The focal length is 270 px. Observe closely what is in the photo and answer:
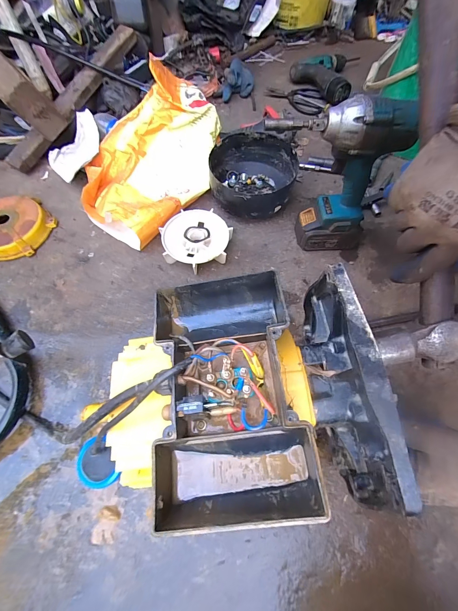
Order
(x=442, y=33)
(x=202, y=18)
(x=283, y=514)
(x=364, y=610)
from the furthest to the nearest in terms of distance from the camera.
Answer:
1. (x=202, y=18)
2. (x=364, y=610)
3. (x=442, y=33)
4. (x=283, y=514)

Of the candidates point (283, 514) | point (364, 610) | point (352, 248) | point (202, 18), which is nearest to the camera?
point (283, 514)

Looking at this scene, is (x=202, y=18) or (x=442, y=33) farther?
(x=202, y=18)

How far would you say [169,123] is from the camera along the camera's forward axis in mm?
575

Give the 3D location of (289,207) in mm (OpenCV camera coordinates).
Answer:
(133, -214, 594)

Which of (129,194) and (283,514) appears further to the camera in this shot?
(129,194)

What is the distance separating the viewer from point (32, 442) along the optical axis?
1.292ft

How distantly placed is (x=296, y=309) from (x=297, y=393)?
0.826 feet

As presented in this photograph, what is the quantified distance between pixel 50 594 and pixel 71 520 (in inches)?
2.74

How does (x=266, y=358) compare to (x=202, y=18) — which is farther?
(x=202, y=18)

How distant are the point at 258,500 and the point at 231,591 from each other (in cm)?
22.2

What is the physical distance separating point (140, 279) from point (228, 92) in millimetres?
616

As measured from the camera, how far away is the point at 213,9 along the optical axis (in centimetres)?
84.4

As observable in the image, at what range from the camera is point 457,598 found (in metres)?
0.33

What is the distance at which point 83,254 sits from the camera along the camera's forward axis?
53.7 centimetres

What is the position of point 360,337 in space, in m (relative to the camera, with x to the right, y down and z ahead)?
(0.107, 0.026, 0.220)

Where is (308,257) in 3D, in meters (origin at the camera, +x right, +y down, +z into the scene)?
(0.156, -0.094, 0.534)

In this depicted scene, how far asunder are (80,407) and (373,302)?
0.52m

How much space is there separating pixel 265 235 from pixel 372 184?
29.0cm

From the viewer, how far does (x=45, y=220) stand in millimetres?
554

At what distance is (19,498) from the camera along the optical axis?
1.198 ft

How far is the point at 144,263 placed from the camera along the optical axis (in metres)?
0.53

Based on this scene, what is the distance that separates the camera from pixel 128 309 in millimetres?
486
